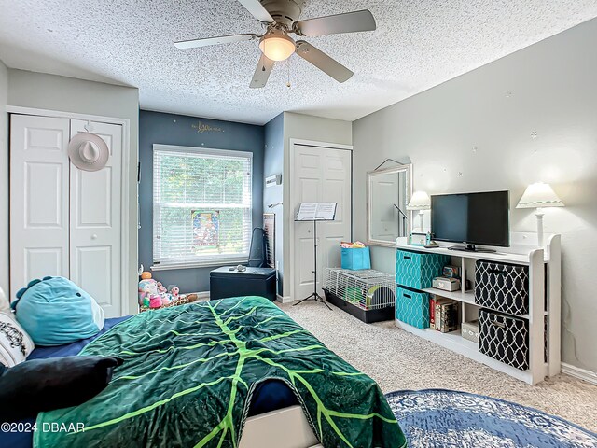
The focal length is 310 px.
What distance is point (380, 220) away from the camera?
14.3ft

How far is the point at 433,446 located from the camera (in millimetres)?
1668

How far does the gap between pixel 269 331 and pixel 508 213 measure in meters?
2.29

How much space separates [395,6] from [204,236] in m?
3.78

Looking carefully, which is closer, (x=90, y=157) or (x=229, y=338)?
(x=229, y=338)

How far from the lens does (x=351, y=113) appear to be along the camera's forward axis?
178 inches

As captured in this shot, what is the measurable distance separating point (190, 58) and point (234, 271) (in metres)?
2.60

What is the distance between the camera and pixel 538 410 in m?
1.98

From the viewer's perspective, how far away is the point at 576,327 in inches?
94.8

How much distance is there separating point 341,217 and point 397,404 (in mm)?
3107

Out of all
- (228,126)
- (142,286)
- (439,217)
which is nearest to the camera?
(439,217)

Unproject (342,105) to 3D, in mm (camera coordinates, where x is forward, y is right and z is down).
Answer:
(4156, 592, -1589)

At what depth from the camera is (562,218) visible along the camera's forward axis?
2.47 metres

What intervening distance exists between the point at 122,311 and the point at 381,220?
134 inches

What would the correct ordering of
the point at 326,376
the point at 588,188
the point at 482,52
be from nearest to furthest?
the point at 326,376 → the point at 588,188 → the point at 482,52

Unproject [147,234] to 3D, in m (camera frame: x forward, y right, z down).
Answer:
(4.47, -2.17, 0.15)

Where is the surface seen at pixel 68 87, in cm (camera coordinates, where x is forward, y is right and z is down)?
(328, -243, -144)

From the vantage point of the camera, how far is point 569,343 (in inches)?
96.1

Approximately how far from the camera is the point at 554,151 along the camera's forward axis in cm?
251

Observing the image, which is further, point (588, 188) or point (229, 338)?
point (588, 188)

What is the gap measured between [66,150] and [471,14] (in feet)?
12.7

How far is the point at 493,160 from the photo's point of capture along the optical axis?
2.96 metres

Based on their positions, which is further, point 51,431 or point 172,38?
point 172,38
